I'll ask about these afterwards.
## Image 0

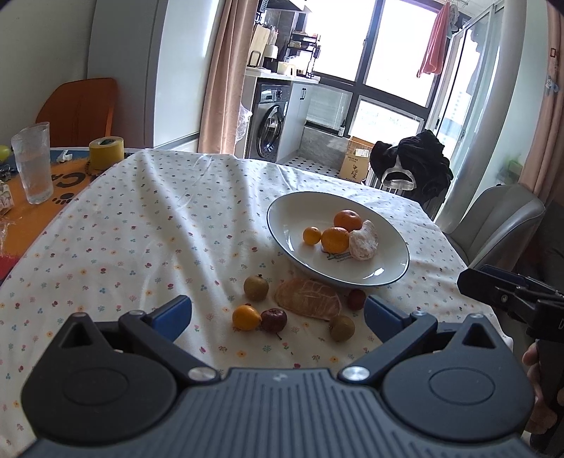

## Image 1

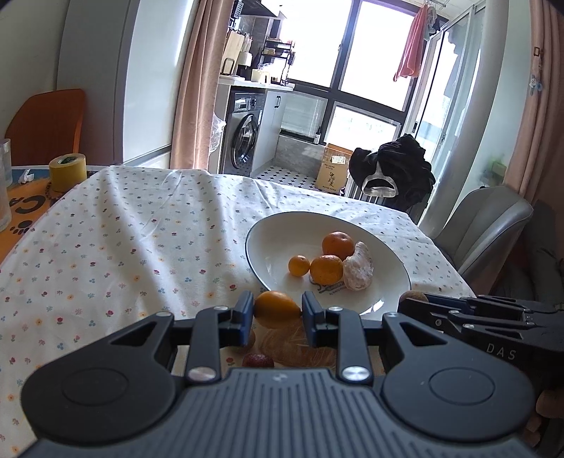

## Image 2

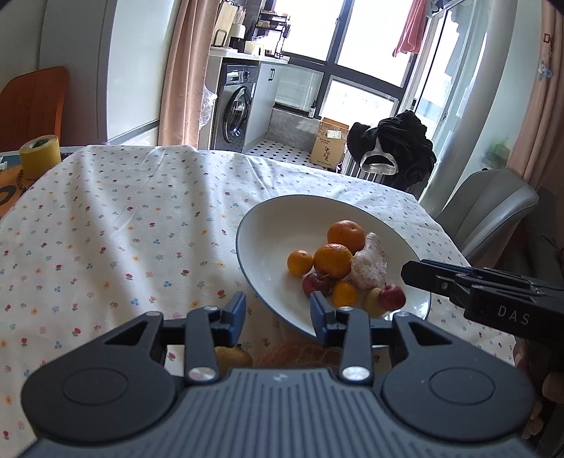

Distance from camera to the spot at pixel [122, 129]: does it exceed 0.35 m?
yes

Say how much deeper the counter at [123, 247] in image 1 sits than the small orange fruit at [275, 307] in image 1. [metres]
roughly 0.140 m

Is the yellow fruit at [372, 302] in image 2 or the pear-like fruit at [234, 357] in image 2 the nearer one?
the pear-like fruit

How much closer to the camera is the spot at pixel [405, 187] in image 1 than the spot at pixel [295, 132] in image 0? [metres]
1.427 m

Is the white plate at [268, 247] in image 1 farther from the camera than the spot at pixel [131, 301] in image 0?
yes

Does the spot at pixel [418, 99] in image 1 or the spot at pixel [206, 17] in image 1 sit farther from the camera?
the spot at pixel [418, 99] in image 1

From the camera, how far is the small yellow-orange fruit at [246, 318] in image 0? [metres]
roughly 0.234 m

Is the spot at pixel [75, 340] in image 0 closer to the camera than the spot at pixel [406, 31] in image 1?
yes

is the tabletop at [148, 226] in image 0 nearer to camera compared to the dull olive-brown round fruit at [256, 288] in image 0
no

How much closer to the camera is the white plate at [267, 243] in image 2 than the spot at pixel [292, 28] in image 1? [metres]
1.969 m

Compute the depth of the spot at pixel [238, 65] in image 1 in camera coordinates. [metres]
roughly 1.833 m

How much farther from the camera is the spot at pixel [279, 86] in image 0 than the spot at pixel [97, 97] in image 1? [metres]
1.065 m

